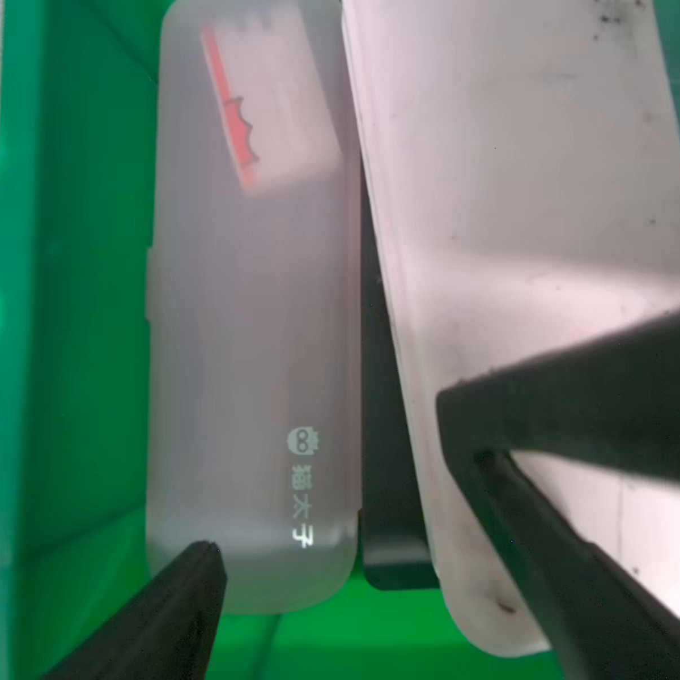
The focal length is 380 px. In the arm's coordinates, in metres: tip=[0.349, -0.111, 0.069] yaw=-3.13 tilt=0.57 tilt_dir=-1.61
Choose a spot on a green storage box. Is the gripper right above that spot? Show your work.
Green storage box: at (63, 570)
Going straight down, the gripper lands at: (389, 514)
Gap right in the picture ≈ -0.089 m
Gap up in the picture ≈ -0.007 m
Picture right, in the arm's axes = (cos(yaw), sin(yaw)) = (cos(-3.13), sin(-3.13)) = (-1.000, -0.012)
Picture up, in the arm's axes = (-sin(yaw), cos(yaw)) = (0.012, -1.000)
Move = gap right × picture right + gap up × picture up = -0.089 × (-1.000, -0.012) + (-0.007) × (0.012, -1.000) = (0.089, 0.008) m
Target = tip + move = (0.349, -0.111) + (0.089, 0.008) = (0.438, -0.103) m
Length of the move = √(0.089² + 0.008²) = 0.089 m
Lined up (within 0.02 m)? 0.089 ≥ 0.02, so no
